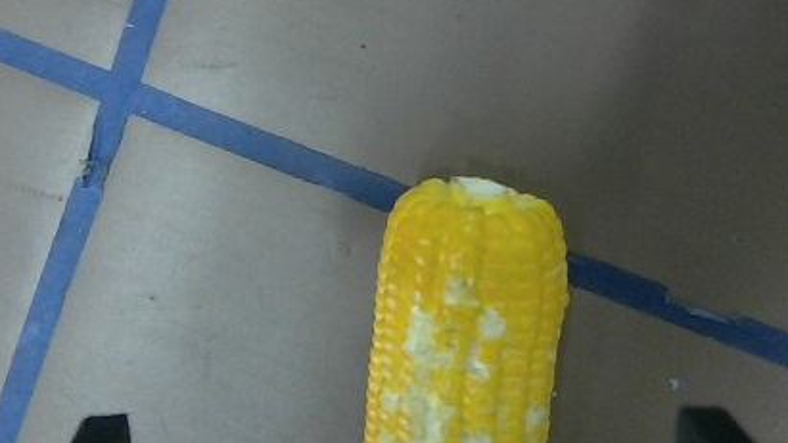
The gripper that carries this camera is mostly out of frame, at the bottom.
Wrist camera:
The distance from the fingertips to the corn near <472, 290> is 6.9cm.
